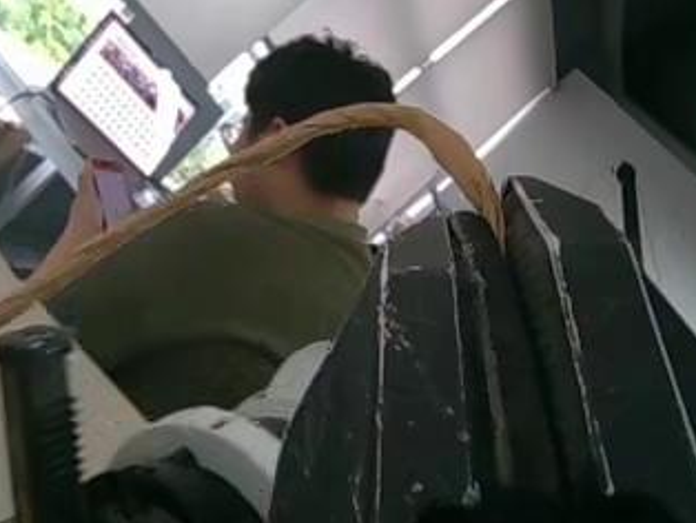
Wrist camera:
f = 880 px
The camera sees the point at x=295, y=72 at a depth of 39.8 in.
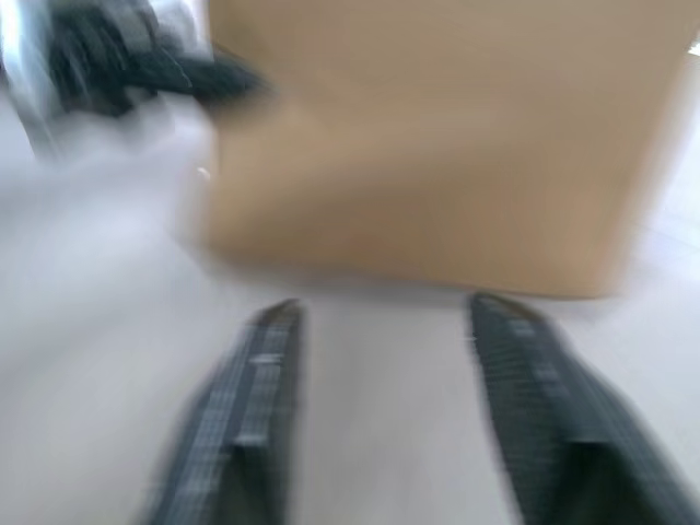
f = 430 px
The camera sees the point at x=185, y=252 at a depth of 9.2 in.
